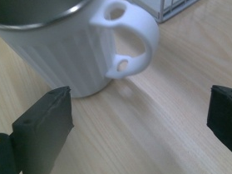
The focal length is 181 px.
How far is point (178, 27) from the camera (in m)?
0.222
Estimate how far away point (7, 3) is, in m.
0.130
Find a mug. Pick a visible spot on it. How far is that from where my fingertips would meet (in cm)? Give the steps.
Where the fingertips would meet: at (137, 95), depth ≈ 11.2 cm
Mug: at (56, 38), depth ≈ 11.0 cm
Ahead = object depth - fingertip depth = 11.0 - 11.2 = -0.2 cm
Right of the fingertips ≈ -5.0 cm
Down from the fingertips ≈ -3.5 cm
Total distance = √(ahead² + right² + down²) = √((-0.2)² + (-5.0)² + (-3.5)²) = 6.1 cm
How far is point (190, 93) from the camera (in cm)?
17.7
